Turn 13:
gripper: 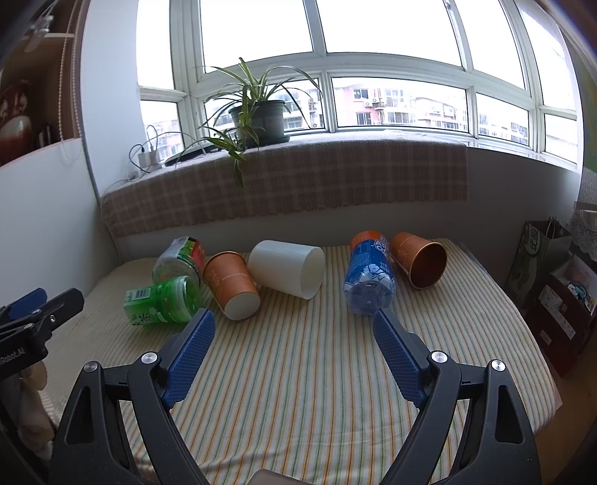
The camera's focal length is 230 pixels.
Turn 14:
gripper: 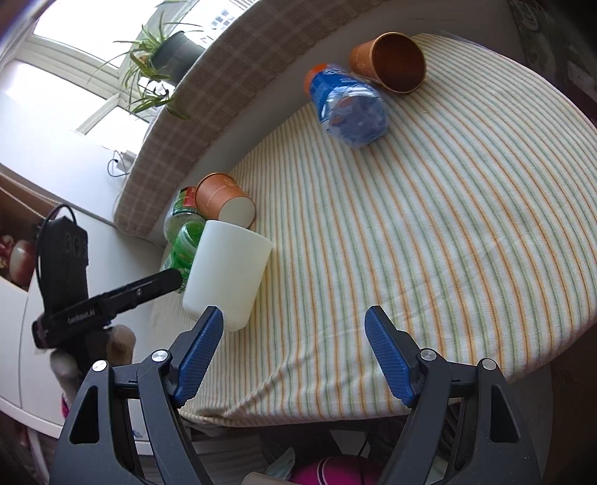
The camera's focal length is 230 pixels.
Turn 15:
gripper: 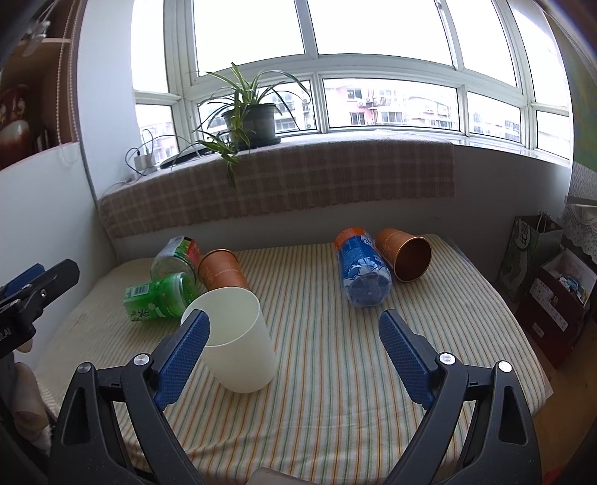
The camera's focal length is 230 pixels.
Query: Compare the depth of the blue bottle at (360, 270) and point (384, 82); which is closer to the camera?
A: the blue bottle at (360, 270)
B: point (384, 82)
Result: A
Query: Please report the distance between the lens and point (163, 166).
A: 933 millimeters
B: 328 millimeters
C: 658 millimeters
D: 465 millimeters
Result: C
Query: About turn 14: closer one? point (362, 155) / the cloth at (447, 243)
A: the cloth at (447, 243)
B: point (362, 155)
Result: A
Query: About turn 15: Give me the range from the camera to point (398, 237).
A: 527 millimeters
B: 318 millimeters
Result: B
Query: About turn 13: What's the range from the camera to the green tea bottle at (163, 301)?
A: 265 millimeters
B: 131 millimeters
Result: A
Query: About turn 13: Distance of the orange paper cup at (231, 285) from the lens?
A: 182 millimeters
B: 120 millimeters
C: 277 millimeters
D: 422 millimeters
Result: C
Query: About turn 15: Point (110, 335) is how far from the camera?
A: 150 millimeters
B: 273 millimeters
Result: B
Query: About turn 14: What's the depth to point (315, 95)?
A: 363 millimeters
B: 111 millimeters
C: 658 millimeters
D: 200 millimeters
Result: D
